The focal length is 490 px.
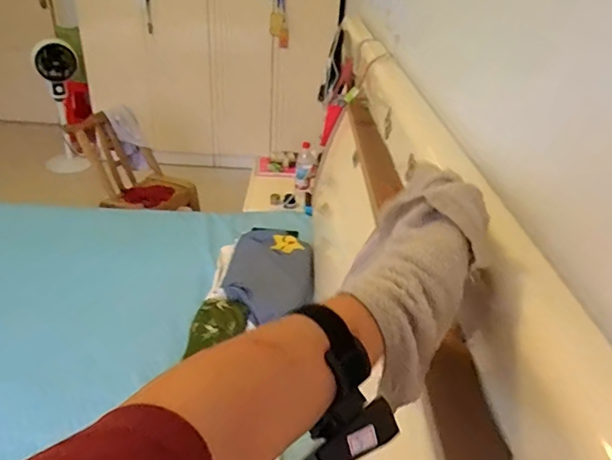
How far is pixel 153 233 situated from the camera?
192.7 cm

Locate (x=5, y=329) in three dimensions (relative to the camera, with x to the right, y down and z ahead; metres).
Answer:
(-1.106, 0.365, 1.793)

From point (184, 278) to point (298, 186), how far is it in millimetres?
623

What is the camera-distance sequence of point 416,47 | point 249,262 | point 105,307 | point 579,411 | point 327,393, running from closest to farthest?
1. point 327,393
2. point 579,411
3. point 416,47
4. point 249,262
5. point 105,307

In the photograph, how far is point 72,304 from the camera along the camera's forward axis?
1.915 metres

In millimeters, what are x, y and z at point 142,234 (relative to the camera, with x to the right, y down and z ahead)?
(-641, 18, 1915)

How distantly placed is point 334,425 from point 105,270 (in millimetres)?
1798

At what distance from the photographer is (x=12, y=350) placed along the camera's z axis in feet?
5.835

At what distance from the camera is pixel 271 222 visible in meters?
1.870

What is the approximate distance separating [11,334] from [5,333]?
2.2 cm

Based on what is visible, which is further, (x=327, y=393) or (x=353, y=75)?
(x=353, y=75)

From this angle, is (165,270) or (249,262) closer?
(249,262)

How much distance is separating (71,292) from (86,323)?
0.494 ft

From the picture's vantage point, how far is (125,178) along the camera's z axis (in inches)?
105.53

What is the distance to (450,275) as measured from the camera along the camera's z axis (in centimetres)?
39.9

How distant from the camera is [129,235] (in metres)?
1.901

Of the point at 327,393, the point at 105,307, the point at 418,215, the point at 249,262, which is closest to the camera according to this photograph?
the point at 327,393

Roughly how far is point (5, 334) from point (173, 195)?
3.539 feet

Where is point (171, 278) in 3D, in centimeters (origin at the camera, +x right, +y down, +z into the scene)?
(-56.5, 20.5, 204.4)

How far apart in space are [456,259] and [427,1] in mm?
1041

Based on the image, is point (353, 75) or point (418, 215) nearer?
point (418, 215)

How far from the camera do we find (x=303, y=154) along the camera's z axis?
2.019 meters

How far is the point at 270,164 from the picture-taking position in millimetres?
2246
